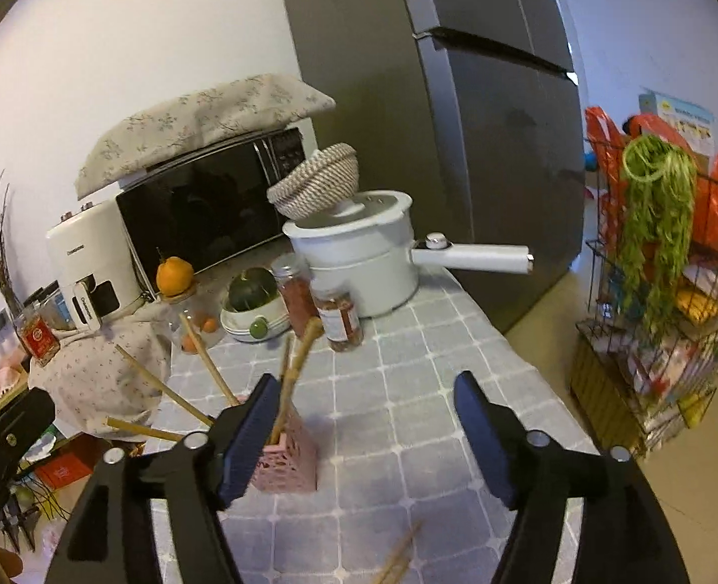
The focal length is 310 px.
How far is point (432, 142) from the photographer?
0.576 m

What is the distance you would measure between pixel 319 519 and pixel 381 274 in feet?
1.220

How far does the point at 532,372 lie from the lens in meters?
0.357

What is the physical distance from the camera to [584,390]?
0.517 metres

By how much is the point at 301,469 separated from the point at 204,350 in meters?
0.163

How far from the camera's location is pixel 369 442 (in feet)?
1.090

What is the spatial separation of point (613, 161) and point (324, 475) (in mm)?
584

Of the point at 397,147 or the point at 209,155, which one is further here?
the point at 397,147

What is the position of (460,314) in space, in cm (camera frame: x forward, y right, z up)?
(49.8, 17.1, -3.7)

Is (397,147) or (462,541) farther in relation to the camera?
(397,147)

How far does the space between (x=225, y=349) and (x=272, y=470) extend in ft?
1.159

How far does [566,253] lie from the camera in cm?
97.4

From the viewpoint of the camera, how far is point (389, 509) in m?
0.251

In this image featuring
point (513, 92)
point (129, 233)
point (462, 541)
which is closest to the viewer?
point (462, 541)

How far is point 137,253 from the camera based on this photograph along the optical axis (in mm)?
532

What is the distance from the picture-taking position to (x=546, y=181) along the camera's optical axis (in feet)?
2.407

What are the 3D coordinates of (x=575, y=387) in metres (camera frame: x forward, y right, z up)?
(0.569, 0.510, -0.222)
